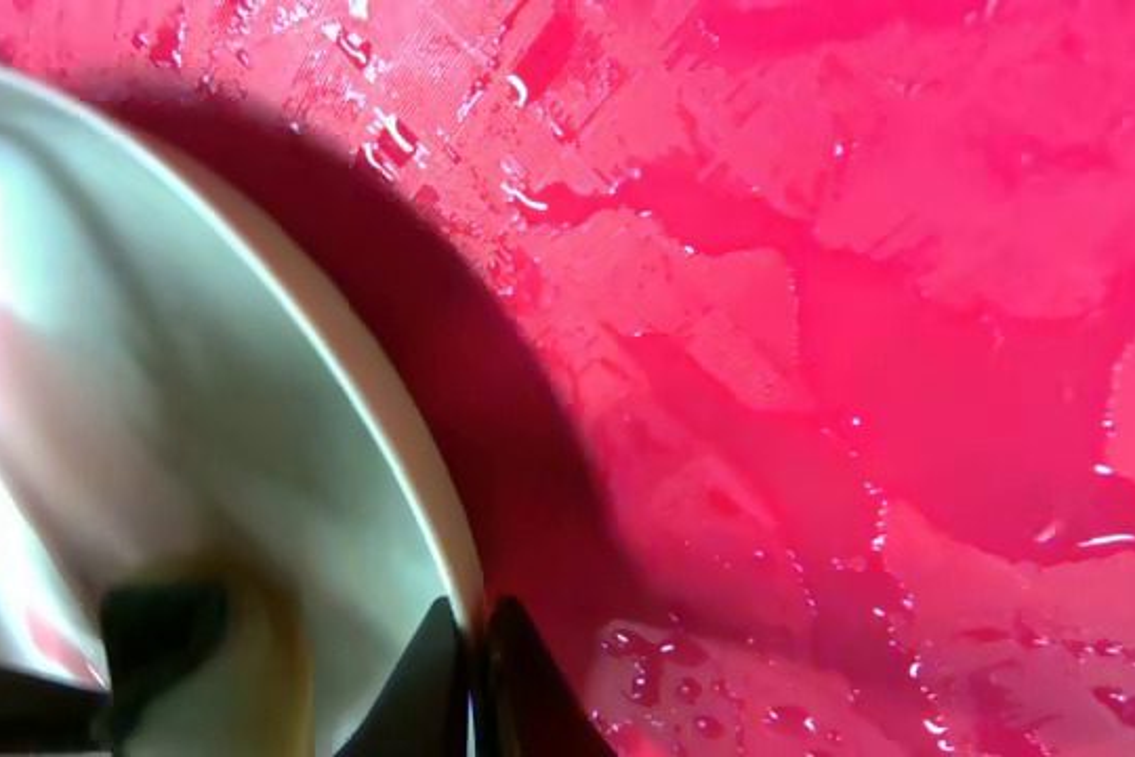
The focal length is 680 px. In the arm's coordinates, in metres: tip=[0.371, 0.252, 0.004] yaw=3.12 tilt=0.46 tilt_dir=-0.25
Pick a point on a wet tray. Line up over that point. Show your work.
Wet tray: at (820, 316)
Going straight down, the gripper lands at: (512, 577)
Gap right in the picture ≈ 0.036 m
Gap up in the picture ≈ 0.045 m
Picture right, in the arm's axes = (cos(yaw), sin(yaw)) = (cos(3.12), sin(3.12)) = (-1.000, 0.022)
Picture up, in the arm's axes = (-sin(yaw), cos(yaw)) = (-0.022, -1.000)
Move = gap right × picture right + gap up × picture up = 0.036 × (-1.000, 0.022) + 0.045 × (-0.022, -1.000) = (-0.037, -0.044) m
New position = tip + move = (0.371, 0.252) + (-0.037, -0.044) = (0.334, 0.208) m
Length of the move = √((-0.037)² + (-0.044)²) = 0.057 m
Already lined up (within 0.02 m)? 0.057 ≥ 0.02, so no
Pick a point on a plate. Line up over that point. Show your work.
Plate: at (87, 360)
Going straight down, the gripper lands at: (512, 577)
Gap right in the picture ≈ -0.085 m
Gap up in the picture ≈ 0.025 m
Picture right, in the arm's axes = (cos(yaw), sin(yaw)) = (cos(3.12), sin(3.12)) = (-1.000, 0.022)
Picture up, in the arm's axes = (-sin(yaw), cos(yaw)) = (-0.022, -1.000)
Move = gap right × picture right + gap up × picture up = -0.085 × (-1.000, 0.022) + 0.025 × (-0.022, -1.000) = (0.084, -0.027) m
New position = tip + move = (0.371, 0.252) + (0.084, -0.027) = (0.455, 0.225) m
Length of the move = √(0.084² + (-0.027)²) = 0.088 m
Already lined up (within 0.02 m)? 0.088 ≥ 0.02, so no
